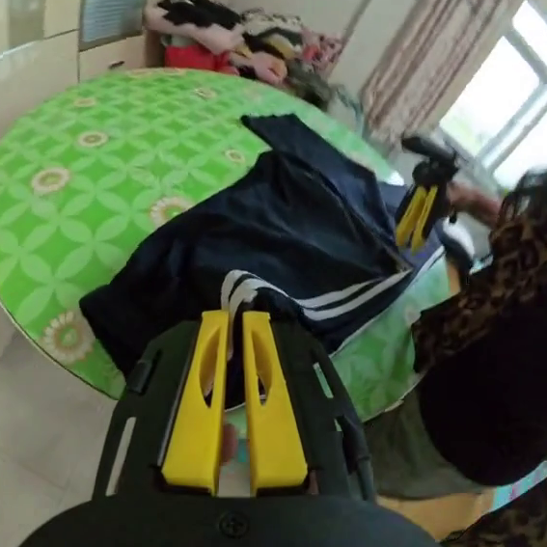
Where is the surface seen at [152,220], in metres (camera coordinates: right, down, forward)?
(-0.212, -0.101, 0.452)

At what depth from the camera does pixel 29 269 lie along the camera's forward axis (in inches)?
12.02

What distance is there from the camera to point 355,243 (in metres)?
0.638

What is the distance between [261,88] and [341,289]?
3.751 ft

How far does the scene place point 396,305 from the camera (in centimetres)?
60.1

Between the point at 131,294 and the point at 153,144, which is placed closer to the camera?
the point at 131,294

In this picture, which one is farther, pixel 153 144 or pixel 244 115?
pixel 244 115

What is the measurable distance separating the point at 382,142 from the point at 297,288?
2414 mm

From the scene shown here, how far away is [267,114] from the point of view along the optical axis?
3.126 ft

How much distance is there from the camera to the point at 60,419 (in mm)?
813

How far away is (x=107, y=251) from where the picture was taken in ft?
1.249

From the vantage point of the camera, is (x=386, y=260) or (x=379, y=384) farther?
(x=386, y=260)

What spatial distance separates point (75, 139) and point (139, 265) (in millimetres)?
457

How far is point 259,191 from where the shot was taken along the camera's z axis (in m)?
0.581

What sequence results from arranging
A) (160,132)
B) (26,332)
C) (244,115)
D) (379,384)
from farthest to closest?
(244,115) > (160,132) > (379,384) > (26,332)

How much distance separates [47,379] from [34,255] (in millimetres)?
990

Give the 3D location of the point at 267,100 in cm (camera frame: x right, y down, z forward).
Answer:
(0.5, -74.9, 106.3)

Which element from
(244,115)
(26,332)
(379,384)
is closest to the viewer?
(26,332)

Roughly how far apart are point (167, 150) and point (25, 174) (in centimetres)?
33.1

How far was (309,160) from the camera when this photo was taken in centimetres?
82.3

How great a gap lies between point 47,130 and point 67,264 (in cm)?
47.7

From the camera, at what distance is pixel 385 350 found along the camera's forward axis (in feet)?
1.663

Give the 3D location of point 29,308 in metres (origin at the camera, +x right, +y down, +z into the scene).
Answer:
(-0.343, 0.037, 0.277)
